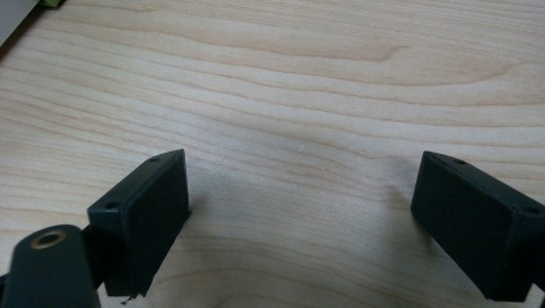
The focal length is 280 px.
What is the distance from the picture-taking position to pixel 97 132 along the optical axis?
11.7 cm

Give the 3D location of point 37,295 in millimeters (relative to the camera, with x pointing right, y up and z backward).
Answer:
(-36, -22, -43)

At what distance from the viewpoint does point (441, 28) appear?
0.475 feet

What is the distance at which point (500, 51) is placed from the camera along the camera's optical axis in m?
0.137

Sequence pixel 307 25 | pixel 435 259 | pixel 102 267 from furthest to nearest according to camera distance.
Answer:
1. pixel 307 25
2. pixel 435 259
3. pixel 102 267

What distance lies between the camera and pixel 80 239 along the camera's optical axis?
0.181 feet

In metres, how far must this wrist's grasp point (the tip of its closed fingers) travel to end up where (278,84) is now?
0.042

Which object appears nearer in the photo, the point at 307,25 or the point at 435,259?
the point at 435,259

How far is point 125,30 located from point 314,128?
113 mm

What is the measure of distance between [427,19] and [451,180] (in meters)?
0.114

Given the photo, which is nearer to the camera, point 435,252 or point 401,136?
point 435,252

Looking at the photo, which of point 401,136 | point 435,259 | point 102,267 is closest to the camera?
point 102,267

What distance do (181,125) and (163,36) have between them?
57 mm

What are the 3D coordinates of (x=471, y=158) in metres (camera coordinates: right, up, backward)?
(0.080, -0.002, -0.111)

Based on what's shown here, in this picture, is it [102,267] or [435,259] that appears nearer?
[102,267]

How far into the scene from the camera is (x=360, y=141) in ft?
0.374

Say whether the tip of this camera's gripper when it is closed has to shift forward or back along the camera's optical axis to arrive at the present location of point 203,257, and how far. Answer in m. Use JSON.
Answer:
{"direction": "back", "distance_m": 0.018}

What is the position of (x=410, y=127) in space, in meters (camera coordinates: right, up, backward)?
(0.058, 0.011, -0.117)

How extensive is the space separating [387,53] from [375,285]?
10.6cm

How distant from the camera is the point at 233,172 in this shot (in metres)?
0.108

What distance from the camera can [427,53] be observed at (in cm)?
13.7

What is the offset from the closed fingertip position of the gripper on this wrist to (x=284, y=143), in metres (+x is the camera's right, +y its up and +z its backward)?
(-0.004, 0.011, -0.002)

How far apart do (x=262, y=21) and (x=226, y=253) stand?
0.118 meters

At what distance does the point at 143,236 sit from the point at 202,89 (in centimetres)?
7.9

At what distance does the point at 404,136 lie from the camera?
0.378 feet

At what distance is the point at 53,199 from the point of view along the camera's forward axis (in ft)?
0.339

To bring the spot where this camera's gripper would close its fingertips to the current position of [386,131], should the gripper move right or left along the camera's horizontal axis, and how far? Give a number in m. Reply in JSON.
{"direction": "right", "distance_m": 0.039}
